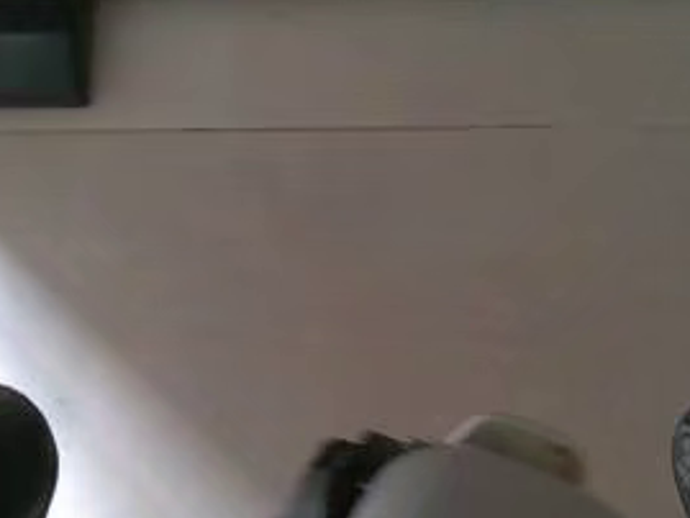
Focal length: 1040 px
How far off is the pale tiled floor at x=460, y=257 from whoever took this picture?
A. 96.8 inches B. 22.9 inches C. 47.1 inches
B

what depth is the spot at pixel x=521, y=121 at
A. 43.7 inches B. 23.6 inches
B

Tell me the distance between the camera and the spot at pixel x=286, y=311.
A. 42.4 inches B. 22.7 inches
B

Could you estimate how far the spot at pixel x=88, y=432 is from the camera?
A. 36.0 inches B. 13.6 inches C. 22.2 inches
C

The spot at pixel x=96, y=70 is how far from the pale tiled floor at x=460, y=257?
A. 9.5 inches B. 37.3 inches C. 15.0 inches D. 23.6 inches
A

